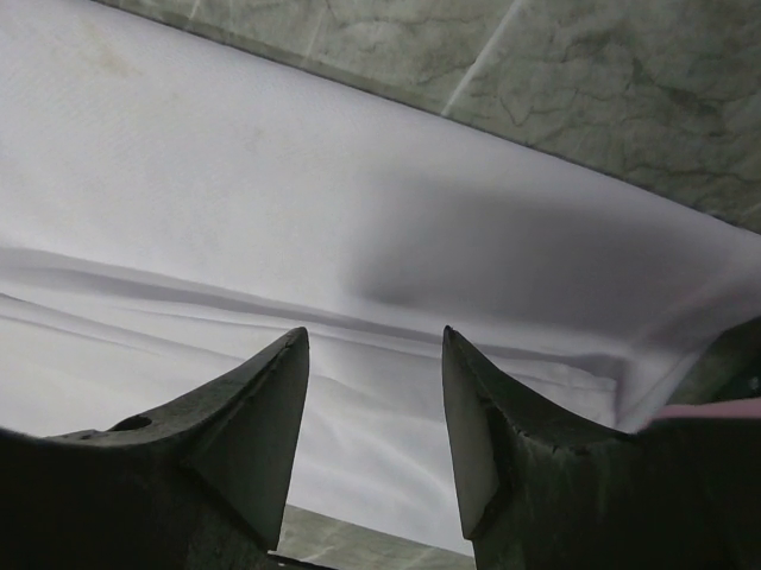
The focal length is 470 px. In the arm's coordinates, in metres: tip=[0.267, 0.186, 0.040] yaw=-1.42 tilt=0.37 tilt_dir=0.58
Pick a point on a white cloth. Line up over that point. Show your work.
White cloth: pixel (209, 198)
Going straight down, the gripper lands at: (388, 295)
Gap right in the picture ≈ -0.061 m
Gap up in the picture ≈ 0.035 m
Picture right, in the arm's axes = (cos(yaw), sin(yaw)) = (cos(-1.42), sin(-1.42)) = (0.150, -0.989)
Picture up, in the arm's axes = (-sin(yaw), cos(yaw)) = (0.989, 0.150)
Move = gap right · picture right + gap up · picture up = -0.061 · (0.150, -0.989) + 0.035 · (0.989, 0.150) = (0.025, 0.066) m
New position = tip + move = (0.267, 0.186) + (0.025, 0.066) = (0.292, 0.252) m
Distance to move = √(0.025² + 0.066²) = 0.071 m
Lined up before the move (within 0.02 m)? 0.071 ≥ 0.02, so no
